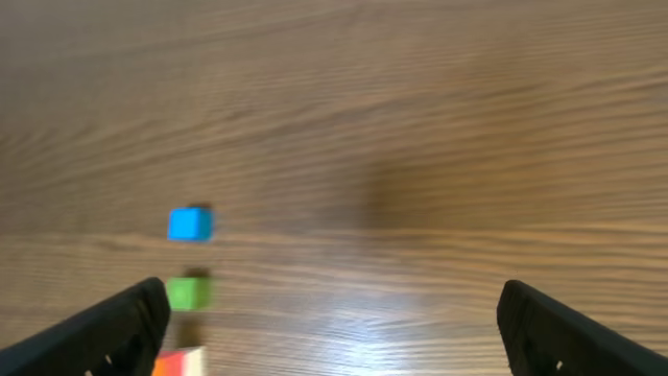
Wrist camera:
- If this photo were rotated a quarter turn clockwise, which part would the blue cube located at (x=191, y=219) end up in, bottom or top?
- Top.
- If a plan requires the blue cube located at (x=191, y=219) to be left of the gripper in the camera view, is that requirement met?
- Yes.
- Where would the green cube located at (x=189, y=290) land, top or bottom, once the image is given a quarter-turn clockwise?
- Top.
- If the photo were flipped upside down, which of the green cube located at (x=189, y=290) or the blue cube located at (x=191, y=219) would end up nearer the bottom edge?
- The blue cube.
